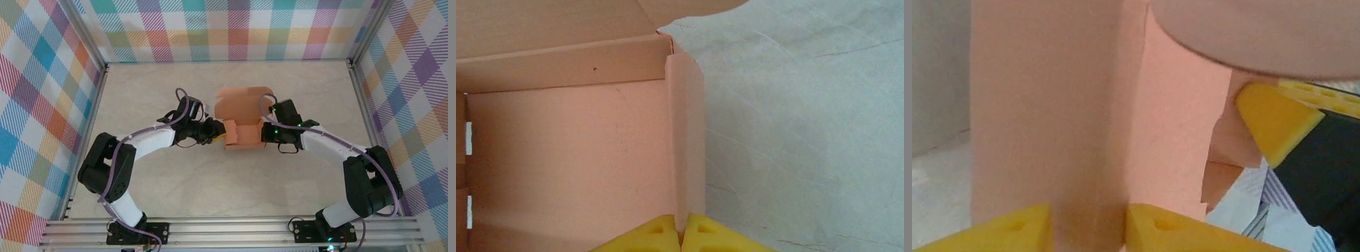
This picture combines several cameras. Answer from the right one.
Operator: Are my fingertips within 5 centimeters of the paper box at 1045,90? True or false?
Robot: true
